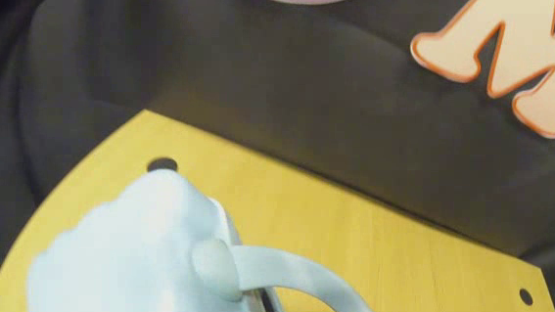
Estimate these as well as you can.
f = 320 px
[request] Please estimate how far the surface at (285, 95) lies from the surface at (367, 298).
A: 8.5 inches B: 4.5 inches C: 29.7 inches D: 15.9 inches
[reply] D
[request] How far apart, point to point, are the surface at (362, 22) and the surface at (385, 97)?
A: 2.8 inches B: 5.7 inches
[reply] B
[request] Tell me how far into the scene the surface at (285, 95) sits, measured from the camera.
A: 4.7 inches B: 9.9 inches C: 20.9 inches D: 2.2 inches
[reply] C
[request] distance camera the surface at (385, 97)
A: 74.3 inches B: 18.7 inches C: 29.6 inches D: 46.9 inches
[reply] B
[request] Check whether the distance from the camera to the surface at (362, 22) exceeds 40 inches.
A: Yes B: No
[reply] B
